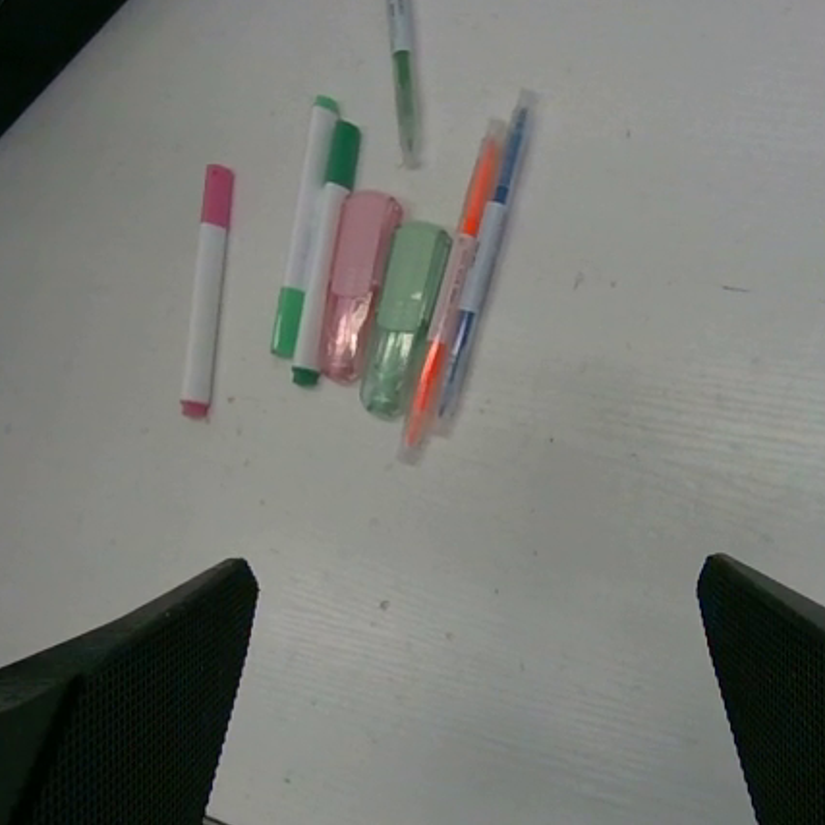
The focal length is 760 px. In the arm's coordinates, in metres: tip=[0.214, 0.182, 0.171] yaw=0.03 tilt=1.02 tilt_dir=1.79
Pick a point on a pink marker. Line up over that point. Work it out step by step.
Pink marker: at (207, 284)
Where the gripper would land: (601, 560)
Gap right in the image ≈ -0.181 m
Gap up in the image ≈ 0.130 m
Image right, in the arm's axes = (cos(yaw), sin(yaw)) = (cos(0.03), sin(0.03)) = (1.000, 0.030)
Image up, in the arm's axes = (-sin(yaw), cos(yaw)) = (-0.030, 1.000)
Move = gap right × image right + gap up × image up = -0.181 × (1.000, 0.030) + 0.130 × (-0.030, 1.000) = (-0.185, 0.125) m
Target = tip + move = (0.214, 0.182) + (-0.185, 0.125) = (0.029, 0.307) m
Distance to move = √((-0.185)² + 0.125²) = 0.223 m
Already lined up (within 0.02 m)? 0.223 ≥ 0.02, so no
